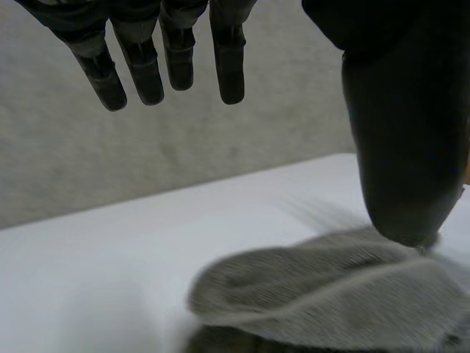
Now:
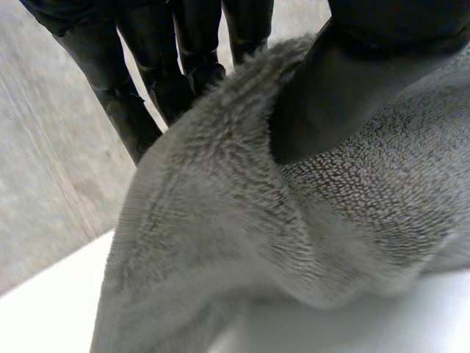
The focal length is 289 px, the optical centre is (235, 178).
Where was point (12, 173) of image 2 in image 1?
[121, 123]
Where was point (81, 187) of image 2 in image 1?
[164, 148]
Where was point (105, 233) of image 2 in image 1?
[171, 191]
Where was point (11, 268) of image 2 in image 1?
[100, 192]
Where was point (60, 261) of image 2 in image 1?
[132, 200]
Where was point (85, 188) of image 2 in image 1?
[167, 150]
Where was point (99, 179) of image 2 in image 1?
[180, 147]
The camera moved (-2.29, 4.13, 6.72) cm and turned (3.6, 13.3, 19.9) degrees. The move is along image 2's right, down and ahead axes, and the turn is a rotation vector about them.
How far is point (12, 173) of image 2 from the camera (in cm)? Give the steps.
Same point in image 1: (121, 123)
Lens distortion: small
With the camera's turn undone = (121, 123) rotated by (-3.6, -13.3, -19.9) degrees = (25, 195)
Disparity in y = 195 − 173 = 22 px
Pixels from centre = 195 − 178 = 17 px
Depth = (focal length × move down − pixels from centre × move ahead) / disparity = (289 × 4.13 − 17 × 6.72) / 22 = (1193.57 − 114.24) / 22 = 1079.33 / 22 = 49.1 cm
